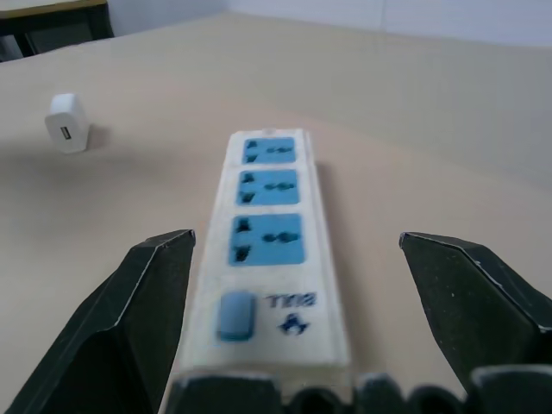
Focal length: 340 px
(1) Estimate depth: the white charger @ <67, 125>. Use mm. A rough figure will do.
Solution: 303 mm
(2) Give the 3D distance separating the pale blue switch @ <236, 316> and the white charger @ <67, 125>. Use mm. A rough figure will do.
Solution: 271 mm
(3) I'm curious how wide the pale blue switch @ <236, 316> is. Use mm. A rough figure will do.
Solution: 13 mm
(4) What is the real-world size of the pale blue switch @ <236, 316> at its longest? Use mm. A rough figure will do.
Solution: 19 mm
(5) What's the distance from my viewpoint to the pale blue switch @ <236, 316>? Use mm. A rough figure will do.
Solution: 124 mm
